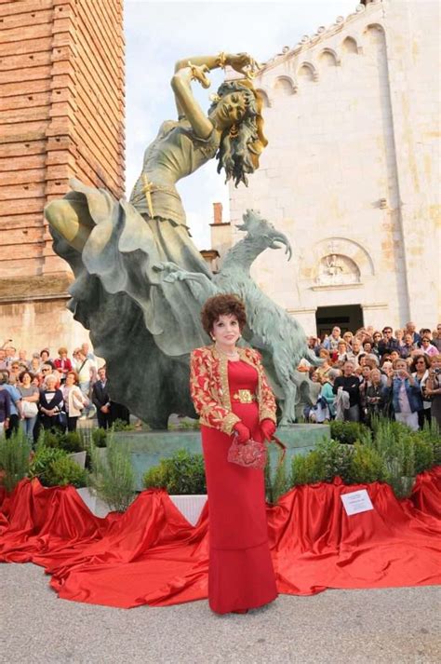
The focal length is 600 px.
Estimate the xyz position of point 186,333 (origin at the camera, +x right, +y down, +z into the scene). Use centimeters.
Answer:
(-35, 2, 609)

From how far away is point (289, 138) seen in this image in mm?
23094

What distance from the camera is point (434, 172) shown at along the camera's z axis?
22.7 metres

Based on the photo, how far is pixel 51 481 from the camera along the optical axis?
572 centimetres

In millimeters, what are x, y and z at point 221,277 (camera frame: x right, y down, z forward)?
(16, -612, 6645)

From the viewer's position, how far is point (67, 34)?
991 inches

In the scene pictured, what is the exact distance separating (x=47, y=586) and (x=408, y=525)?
3.04 meters

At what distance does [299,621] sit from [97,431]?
5.62 meters

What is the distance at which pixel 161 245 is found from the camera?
20.8 feet

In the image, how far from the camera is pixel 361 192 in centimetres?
2269

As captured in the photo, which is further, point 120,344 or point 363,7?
point 363,7

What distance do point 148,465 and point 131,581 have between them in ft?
6.16

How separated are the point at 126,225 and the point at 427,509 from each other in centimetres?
390

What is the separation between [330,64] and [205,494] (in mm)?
22197

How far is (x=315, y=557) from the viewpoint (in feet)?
14.8

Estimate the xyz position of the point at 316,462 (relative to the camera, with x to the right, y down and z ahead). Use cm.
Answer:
(84, 114, 520)

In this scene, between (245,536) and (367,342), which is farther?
(367,342)

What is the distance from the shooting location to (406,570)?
422cm

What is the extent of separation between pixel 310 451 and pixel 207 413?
230 centimetres

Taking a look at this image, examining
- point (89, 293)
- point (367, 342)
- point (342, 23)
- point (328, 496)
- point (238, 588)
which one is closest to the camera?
point (238, 588)

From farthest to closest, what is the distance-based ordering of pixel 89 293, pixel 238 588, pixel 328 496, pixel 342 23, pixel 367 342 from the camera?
pixel 342 23 → pixel 367 342 → pixel 89 293 → pixel 328 496 → pixel 238 588

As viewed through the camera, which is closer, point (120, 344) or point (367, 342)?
point (120, 344)

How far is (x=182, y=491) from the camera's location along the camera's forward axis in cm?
534
